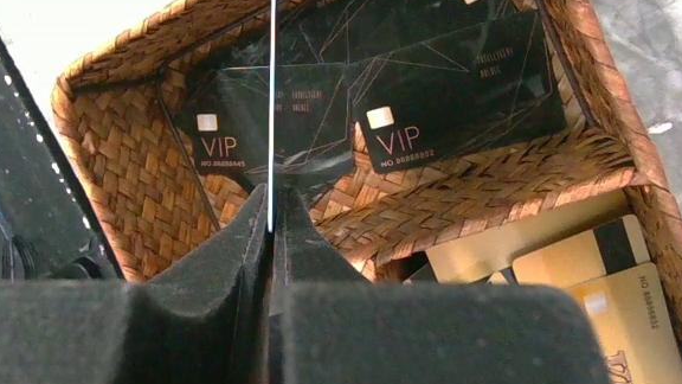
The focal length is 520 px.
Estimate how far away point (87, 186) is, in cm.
20.7
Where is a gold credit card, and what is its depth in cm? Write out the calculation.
Location: (602, 251)
Edges: (572, 236), (588, 280)
Size in the image = √((588 − 572)² + (280 − 236)²) = 47 px
Real size ≈ 2.0 cm
Depth = focal length × real size ÷ size in the image = 520 × 2.0 ÷ 47 = 22.1 cm
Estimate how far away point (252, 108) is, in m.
0.258
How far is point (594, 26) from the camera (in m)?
0.141
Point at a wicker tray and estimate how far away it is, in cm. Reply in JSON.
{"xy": [385, 216], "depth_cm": 20.9}
